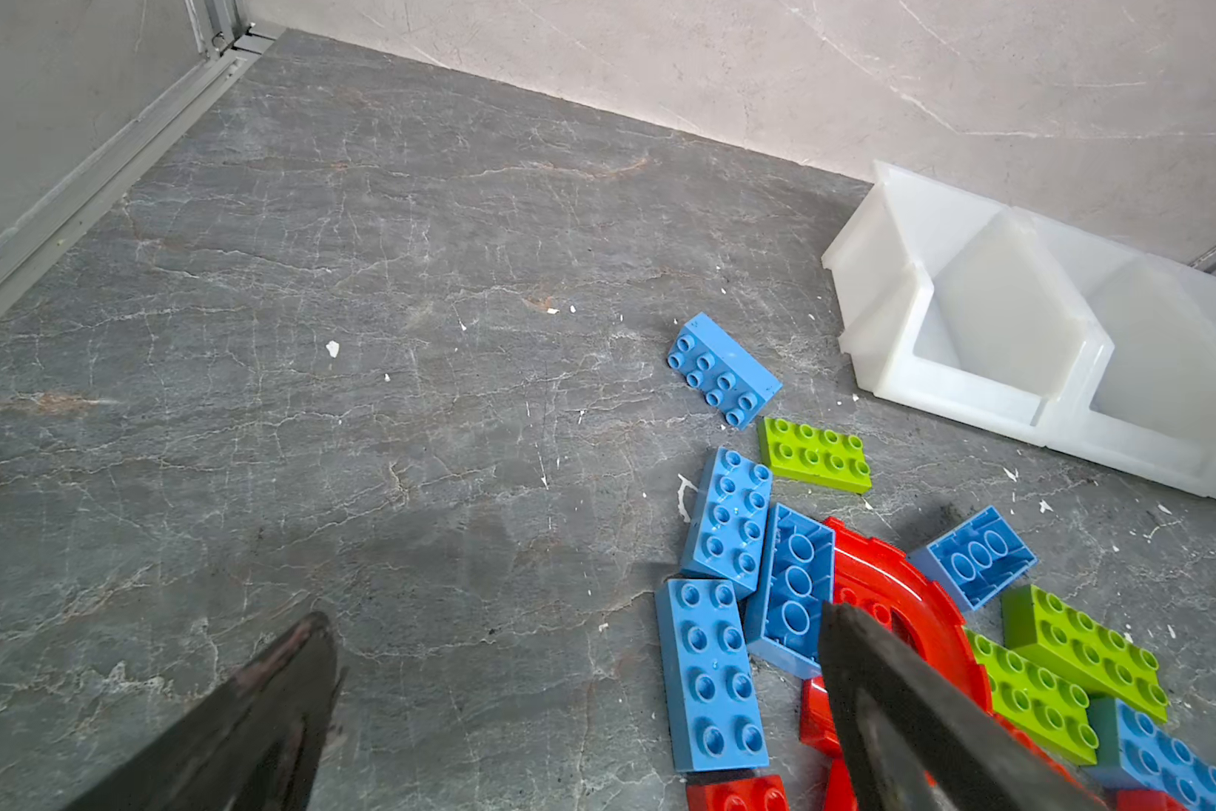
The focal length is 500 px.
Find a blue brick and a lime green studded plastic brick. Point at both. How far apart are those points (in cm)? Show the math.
Blue brick: at (715, 720), depth ≈ 19.3 cm
Lime green studded plastic brick: at (1051, 633), depth ≈ 25.1 cm
Offset across the image ≈ 18.6 cm
Depth offset = 25.1 - 19.3 = 5.8 cm
Total distance = sqrt(offset across the image^2 + depth offset^2) = sqrt(18.6^2 + 5.8^2) = 19.5 cm
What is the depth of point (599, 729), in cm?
19.9
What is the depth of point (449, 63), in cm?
50.1
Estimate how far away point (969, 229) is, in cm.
40.2
